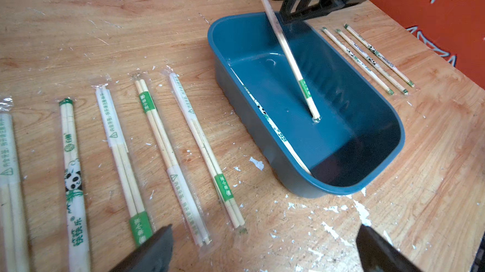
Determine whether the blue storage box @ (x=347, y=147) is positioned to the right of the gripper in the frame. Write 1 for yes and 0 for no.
1
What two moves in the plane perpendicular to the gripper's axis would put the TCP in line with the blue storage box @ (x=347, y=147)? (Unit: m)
right 0.119 metres, down 0.048 metres
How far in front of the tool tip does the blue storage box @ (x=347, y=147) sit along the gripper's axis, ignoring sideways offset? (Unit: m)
0.159 metres
